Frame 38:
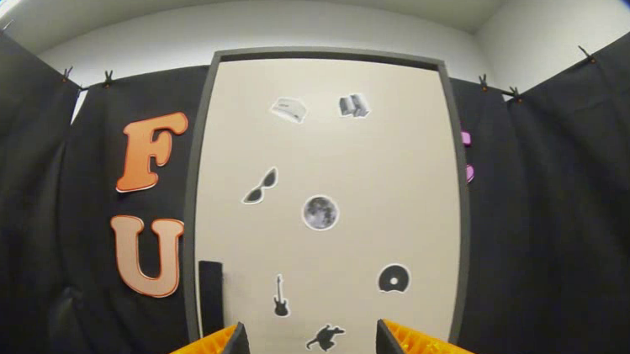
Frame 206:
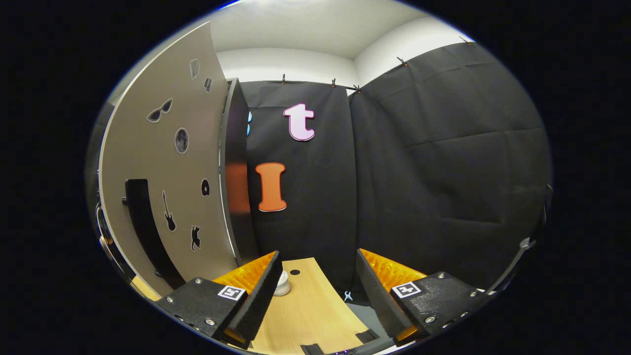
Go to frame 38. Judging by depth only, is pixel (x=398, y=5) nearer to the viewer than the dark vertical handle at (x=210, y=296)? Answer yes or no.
No
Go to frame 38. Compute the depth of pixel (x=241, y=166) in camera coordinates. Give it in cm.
Around 36.1 cm
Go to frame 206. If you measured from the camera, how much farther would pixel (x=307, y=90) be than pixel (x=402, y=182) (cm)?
Around 18.4 cm
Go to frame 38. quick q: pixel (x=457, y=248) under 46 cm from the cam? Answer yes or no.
Yes
